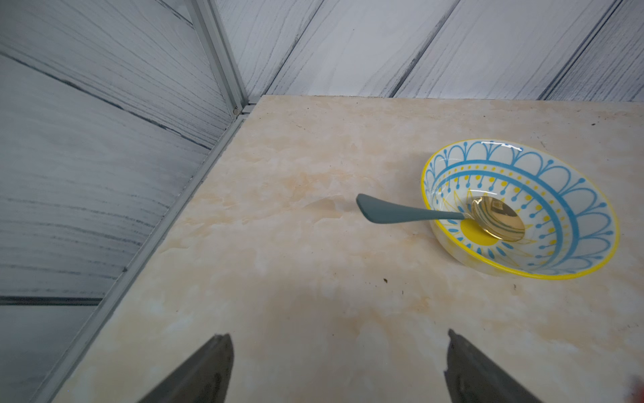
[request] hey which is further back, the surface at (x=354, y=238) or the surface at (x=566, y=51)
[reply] The surface at (x=566, y=51) is further.
